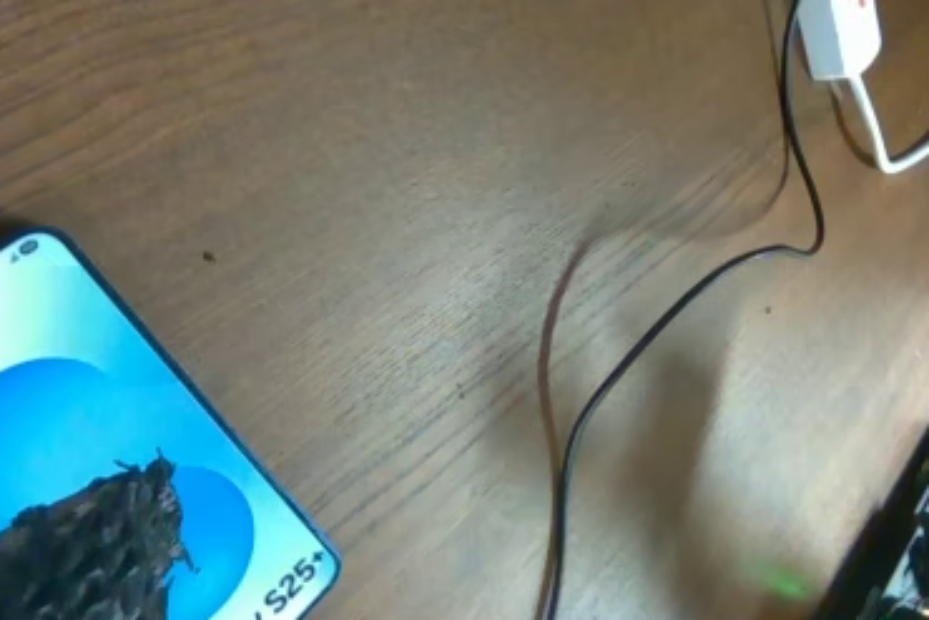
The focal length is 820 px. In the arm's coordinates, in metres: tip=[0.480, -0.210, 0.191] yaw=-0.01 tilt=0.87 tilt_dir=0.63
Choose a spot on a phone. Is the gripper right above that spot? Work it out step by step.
Phone: at (8, 390)
Spot straight below the gripper: (108, 355)
Offset right in the image ≈ -0.024 m
Offset up in the image ≈ -0.008 m
Image right, in the arm's axes = (cos(yaw), sin(yaw)) = (cos(-0.01), sin(-0.01)) = (1.000, -0.010)
Image up, in the arm's axes = (-sin(yaw), cos(yaw)) = (0.010, 1.000)
Move = offset right × image right + offset up × image up = -0.024 × (1.000, -0.010) + (-0.008) × (0.010, 1.000) = (-0.024, -0.008) m
Target = tip + move = (0.480, -0.210) + (-0.024, -0.008) = (0.456, -0.218) m
Length of the move = √((-0.024)² + (-0.008)²) = 0.025 m
Lined up (within 0.02 m)? 0.025 ≥ 0.02, so no
